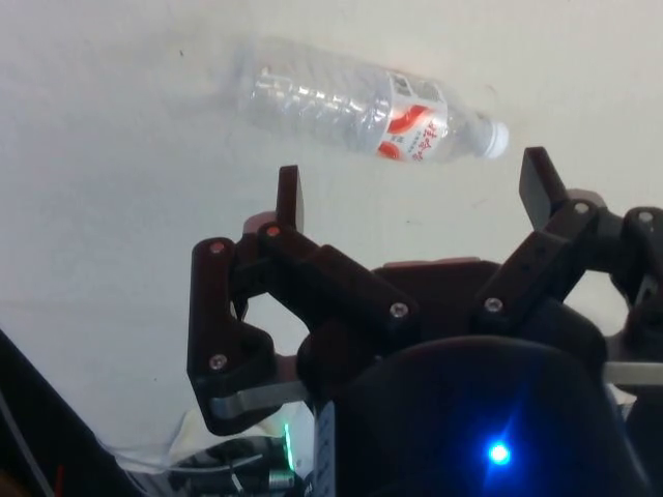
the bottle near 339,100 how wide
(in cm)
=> ~6.7 cm.
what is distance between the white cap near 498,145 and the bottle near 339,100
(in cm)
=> ~15.2 cm.
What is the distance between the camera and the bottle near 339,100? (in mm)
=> ~466 mm.
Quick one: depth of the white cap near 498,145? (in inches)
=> ~21.0 in.
